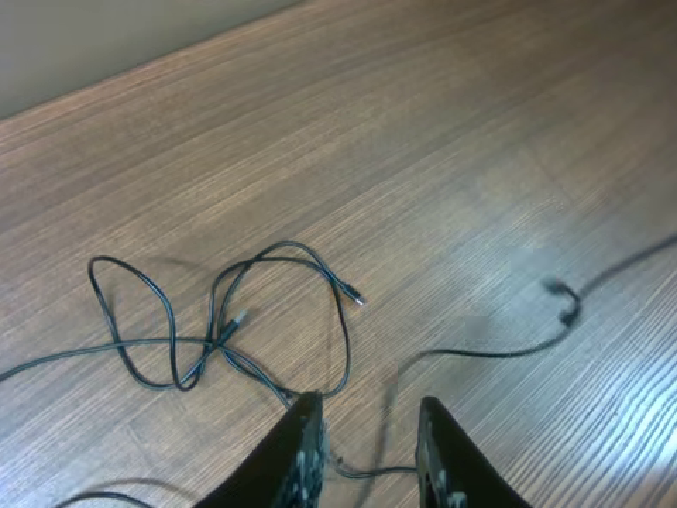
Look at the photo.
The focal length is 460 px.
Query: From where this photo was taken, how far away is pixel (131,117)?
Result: About 17.5 inches
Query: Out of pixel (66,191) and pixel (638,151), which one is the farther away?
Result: Pixel (638,151)
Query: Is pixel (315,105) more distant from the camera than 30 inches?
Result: No
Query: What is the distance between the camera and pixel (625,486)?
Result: About 15.6 inches
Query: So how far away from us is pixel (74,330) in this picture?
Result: About 14.6 inches
